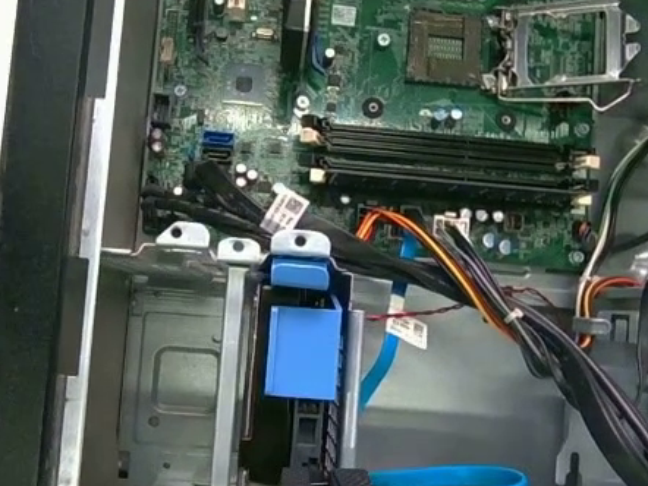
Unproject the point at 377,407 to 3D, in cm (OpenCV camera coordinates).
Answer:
(3.0, 9.3, 32.5)

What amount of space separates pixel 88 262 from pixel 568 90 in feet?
0.91

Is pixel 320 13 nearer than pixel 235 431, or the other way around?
pixel 235 431

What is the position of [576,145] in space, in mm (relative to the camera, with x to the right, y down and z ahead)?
(140, -54, 334)

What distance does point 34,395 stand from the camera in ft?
0.47

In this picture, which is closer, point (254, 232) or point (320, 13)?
point (254, 232)

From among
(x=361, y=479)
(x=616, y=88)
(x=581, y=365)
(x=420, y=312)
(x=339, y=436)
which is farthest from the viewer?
(x=616, y=88)

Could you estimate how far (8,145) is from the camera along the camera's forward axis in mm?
148

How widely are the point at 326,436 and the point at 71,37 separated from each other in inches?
5.30

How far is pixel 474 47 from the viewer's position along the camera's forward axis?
1.099 ft

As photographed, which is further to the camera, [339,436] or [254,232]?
[254,232]

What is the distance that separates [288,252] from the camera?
17.0 centimetres

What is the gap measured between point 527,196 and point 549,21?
10.8 cm

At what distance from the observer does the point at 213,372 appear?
1.032 ft

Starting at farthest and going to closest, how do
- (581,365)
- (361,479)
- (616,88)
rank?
1. (616,88)
2. (581,365)
3. (361,479)

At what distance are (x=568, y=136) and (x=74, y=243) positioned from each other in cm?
28.1

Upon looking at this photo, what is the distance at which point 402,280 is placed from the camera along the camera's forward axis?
0.26 meters

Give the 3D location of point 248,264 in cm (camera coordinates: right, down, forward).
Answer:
(-2.2, 0.6, 17.1)

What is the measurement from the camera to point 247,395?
0.561 ft

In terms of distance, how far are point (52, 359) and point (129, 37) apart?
16.1 centimetres

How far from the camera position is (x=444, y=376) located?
1.090 feet

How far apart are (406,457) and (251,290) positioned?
0.20 meters

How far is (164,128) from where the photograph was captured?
0.31 metres
